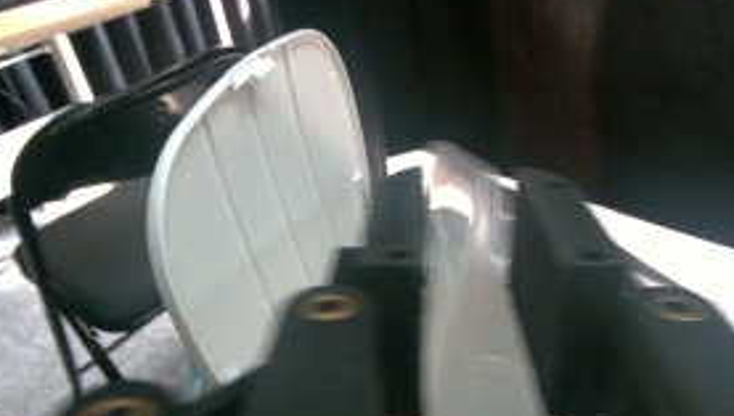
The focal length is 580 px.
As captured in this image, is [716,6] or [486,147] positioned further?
[486,147]

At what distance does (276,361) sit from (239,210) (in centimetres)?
17.3

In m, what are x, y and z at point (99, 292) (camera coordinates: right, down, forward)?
(-0.419, 0.133, 0.941)

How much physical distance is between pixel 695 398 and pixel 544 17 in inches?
51.02

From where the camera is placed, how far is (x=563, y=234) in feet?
0.27

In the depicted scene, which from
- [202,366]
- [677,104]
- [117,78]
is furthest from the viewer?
[117,78]

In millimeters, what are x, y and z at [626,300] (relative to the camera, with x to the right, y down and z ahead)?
(34, 12, 73)

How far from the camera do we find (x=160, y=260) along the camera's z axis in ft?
0.60

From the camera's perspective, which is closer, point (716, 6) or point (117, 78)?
point (716, 6)

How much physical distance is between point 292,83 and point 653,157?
116.8cm

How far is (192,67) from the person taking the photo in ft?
2.77

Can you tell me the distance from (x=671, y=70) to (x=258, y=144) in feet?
3.64

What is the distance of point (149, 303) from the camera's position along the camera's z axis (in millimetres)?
948

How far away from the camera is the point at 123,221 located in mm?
1095

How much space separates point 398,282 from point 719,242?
1394 millimetres

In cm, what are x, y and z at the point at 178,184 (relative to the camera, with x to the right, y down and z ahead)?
(-6.1, -0.8, 19.3)

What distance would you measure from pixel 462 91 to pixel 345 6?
0.37 m

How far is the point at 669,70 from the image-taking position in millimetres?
1105

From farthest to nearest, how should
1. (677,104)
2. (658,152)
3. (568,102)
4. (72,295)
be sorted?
1. (568,102)
2. (658,152)
3. (677,104)
4. (72,295)

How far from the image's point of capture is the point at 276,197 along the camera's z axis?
0.26m

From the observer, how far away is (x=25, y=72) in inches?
66.85

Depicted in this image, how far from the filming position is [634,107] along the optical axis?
118.9cm

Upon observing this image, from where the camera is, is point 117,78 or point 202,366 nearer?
point 202,366
